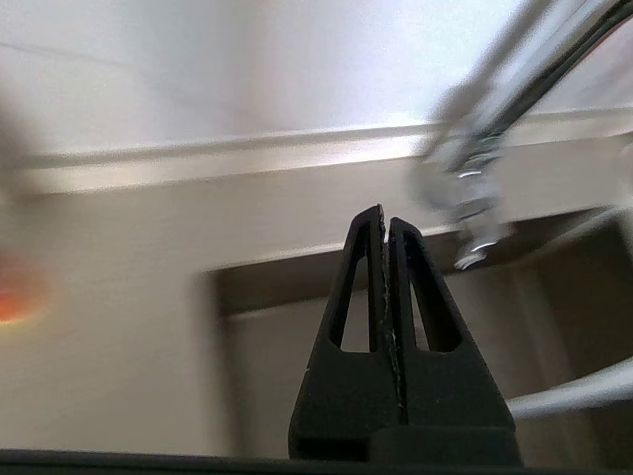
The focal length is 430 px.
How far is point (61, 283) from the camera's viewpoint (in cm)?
38.6

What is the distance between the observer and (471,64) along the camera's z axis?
353 millimetres

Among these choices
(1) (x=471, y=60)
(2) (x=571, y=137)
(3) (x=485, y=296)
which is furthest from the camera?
(3) (x=485, y=296)

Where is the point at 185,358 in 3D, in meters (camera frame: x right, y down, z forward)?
(-0.112, 0.105, 0.376)

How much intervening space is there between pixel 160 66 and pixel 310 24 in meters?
0.11

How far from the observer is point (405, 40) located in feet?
1.05

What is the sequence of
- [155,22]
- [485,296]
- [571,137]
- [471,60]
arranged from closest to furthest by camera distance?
[155,22] < [471,60] < [571,137] < [485,296]

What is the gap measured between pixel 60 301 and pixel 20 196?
10.0 centimetres

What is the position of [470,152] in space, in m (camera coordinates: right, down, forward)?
(0.129, -0.071, 0.349)

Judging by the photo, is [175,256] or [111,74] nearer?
[111,74]

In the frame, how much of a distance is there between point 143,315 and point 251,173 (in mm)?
162

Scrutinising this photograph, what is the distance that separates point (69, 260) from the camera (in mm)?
391

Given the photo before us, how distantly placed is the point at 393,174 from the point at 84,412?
0.35m

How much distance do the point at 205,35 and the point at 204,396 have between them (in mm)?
281

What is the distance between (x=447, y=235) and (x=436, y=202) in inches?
2.00

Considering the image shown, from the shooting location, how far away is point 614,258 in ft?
1.66

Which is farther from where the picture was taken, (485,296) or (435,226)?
(485,296)

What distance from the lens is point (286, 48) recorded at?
0.31m

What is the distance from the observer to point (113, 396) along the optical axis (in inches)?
14.23

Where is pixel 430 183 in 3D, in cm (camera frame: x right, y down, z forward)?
(11.0, -5.1, 40.3)

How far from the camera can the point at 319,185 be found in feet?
1.39

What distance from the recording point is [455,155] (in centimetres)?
36.5

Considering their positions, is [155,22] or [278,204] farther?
[278,204]
